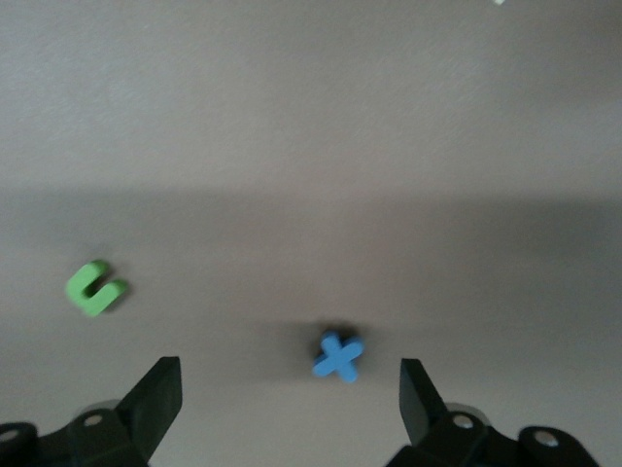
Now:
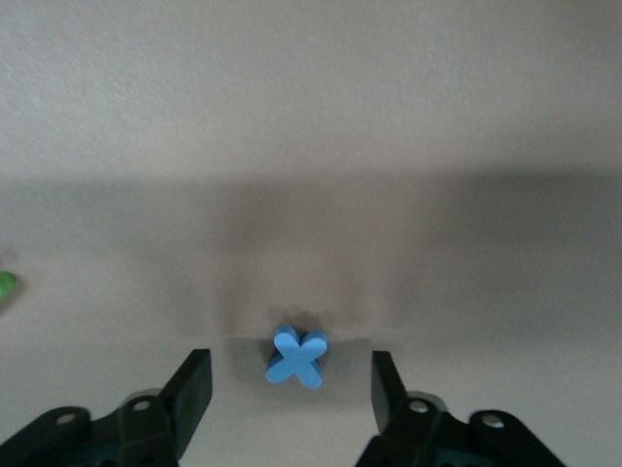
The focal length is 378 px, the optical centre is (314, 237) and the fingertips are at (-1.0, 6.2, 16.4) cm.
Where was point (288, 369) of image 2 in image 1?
[331, 364]
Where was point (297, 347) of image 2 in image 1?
[339, 348]
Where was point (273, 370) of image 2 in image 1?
[319, 365]
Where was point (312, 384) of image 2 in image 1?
[349, 378]
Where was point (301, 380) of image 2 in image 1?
[341, 374]
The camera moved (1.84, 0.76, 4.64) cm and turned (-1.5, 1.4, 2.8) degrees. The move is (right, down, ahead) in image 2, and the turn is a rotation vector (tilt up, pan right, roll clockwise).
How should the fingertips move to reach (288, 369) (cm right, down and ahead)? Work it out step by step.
Same point in image 1: (331, 364)
Lens distortion: small
With the camera's turn undone = (331, 364) rotated by (1.5, -1.4, -2.8) degrees = (328, 352)
Shift in x = 328 - 288 = 40 px
Pixels from centre = 328 - 314 = 14 px
Depth = (focal length × move right - pixels from centre × move ahead) / shift = (378 × 1.84 - 14 × 4.64) / 40 = (695.52 - 64.96) / 40 = 630.56 / 40 = 15.8 cm
Right of the camera = (x - centre x) × depth / focal length = (288 - 314) × 15.8 / 378 = -1.1 cm
Down from the camera = (y - centre y) × depth / focal length = (369 - 237) × 15.8 / 378 = 5.5 cm
Offset = (right, down, depth) - fingertips = (-1.1, 5.5, 15.8) - (-1.0, 6.2, 16.4) = (-0.1, -0.7, -0.6) cm
Between the fingers? yes
